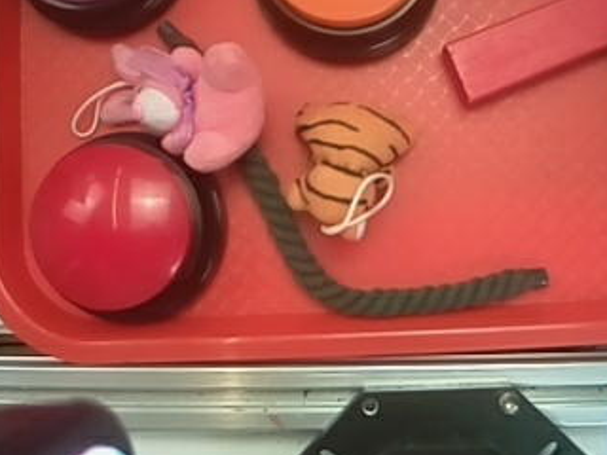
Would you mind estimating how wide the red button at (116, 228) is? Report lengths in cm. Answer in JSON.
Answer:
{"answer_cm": 7.0}
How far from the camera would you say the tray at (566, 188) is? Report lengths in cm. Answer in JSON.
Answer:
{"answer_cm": 29.4}
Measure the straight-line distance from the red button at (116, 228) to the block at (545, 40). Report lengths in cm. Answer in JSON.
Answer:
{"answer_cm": 20.5}
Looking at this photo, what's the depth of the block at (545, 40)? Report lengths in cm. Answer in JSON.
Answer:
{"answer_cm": 28.5}
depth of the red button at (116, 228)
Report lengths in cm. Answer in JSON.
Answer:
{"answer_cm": 25.3}
